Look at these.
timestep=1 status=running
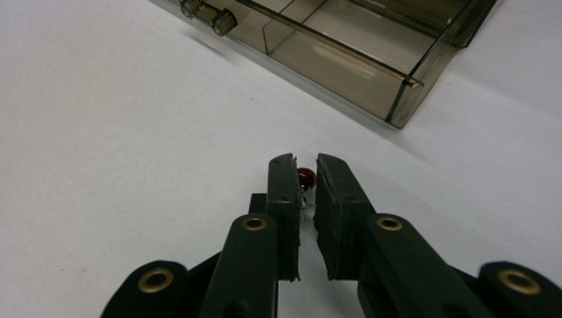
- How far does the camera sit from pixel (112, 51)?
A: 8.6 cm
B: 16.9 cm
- B
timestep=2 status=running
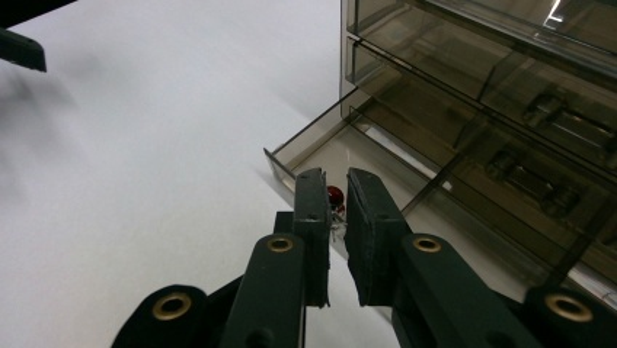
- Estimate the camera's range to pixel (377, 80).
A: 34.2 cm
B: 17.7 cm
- B
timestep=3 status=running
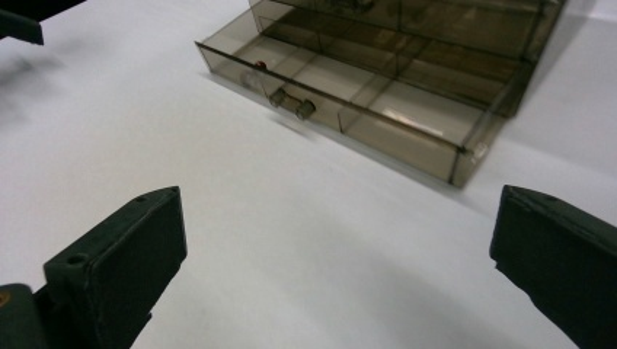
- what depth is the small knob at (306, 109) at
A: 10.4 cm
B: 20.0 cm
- B
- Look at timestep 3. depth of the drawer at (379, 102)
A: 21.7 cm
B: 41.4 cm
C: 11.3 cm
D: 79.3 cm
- A
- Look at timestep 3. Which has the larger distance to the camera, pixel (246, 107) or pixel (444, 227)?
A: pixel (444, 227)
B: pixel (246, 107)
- B
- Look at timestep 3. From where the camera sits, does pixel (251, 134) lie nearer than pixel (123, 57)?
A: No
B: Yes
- B
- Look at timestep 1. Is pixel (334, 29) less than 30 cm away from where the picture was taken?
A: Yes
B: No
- A
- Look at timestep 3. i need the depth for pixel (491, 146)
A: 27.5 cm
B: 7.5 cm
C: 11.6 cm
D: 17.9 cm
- D
